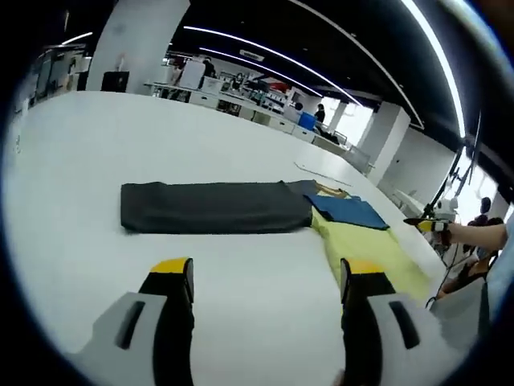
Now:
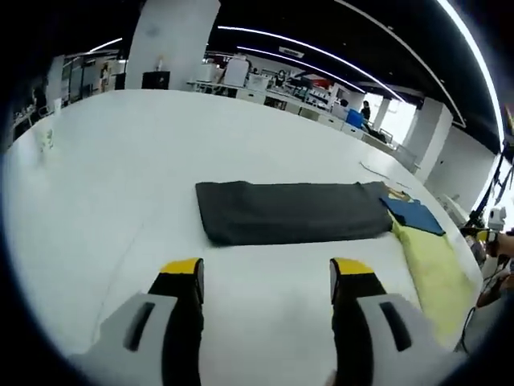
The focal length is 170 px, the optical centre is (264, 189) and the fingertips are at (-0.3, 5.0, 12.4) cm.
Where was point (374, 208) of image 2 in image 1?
[295, 205]
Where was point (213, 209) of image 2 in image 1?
[131, 207]
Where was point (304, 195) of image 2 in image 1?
[219, 193]
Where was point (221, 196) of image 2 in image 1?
[140, 195]
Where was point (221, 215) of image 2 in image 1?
[137, 210]
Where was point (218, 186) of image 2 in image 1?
[138, 187]
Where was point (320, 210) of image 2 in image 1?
[232, 206]
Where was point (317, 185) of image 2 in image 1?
[234, 184]
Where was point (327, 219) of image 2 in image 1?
[238, 214]
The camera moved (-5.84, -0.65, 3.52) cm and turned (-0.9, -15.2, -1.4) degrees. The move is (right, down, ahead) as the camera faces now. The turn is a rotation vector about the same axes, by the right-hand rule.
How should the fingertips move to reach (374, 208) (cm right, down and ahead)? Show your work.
Match in image 1: (295, 205)
Lens distortion: too large to triangulate
Depth by eye ≈ 25.7 cm
Right of the camera ≈ 19.8 cm
Down from the camera ≈ 3.5 cm
Offset = (right, down, depth) - fingertips = (19.8, 3.5, 25.7) - (-0.3, 5.0, 12.4) = (20.1, -1.5, 13.3) cm
Would closing now pinch that exact spot? no
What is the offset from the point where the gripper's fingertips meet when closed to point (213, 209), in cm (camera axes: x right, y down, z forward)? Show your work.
Match in image 1: (131, 207)
Lens distortion: too large to triangulate
Depth by eye ≈ 16.3 cm
Right of the camera ≈ -5.1 cm
Down from the camera ≈ 2.0 cm
Offset = (right, down, depth) - fingertips = (-5.1, 2.0, 16.3) - (-0.3, 5.0, 12.4) = (-4.8, -3.0, 3.9) cm
Would closing now pinch that exact spot? no
